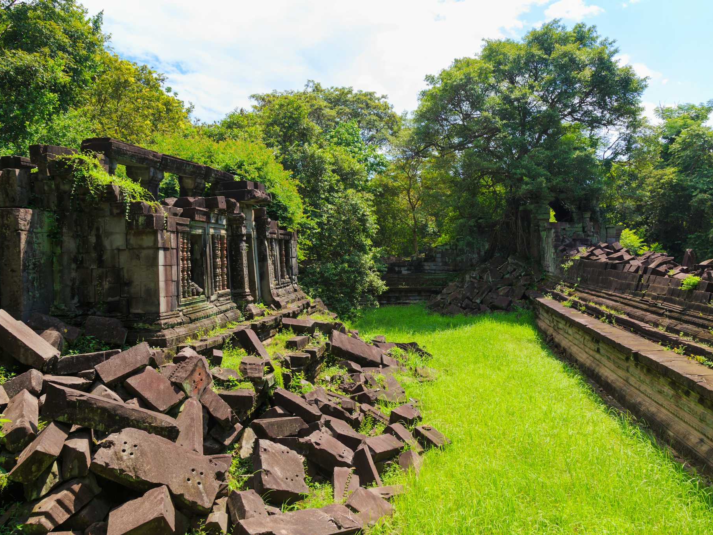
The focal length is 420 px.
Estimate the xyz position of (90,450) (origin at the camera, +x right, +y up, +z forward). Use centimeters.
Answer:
(-201, -139, 326)

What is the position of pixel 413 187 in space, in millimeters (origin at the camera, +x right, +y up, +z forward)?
(3259, 4559, 23742)

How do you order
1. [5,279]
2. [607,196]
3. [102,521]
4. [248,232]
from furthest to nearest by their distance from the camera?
[607,196]
[248,232]
[5,279]
[102,521]

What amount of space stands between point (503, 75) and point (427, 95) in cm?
323

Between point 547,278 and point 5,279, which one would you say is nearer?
point 5,279

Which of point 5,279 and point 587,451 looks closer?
point 587,451

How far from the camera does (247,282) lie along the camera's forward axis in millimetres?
8300

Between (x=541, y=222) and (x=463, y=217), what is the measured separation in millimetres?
3573

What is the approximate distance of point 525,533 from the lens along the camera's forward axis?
123 inches

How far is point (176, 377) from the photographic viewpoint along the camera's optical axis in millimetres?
4155

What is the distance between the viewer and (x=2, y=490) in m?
2.96

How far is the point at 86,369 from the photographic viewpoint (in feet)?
13.1

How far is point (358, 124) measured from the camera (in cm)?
2900

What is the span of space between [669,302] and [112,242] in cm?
808

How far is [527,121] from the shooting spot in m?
16.3

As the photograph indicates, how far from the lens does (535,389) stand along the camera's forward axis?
6332 millimetres

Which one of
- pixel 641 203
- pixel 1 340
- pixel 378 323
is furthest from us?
pixel 641 203

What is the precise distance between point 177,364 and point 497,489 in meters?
3.35

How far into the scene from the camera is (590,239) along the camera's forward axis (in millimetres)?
15040

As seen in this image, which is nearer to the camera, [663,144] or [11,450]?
[11,450]

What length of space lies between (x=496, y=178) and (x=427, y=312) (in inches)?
267

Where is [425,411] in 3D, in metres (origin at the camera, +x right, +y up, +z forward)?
(0.96, -1.99, 5.76)

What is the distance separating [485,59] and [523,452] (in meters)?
17.6
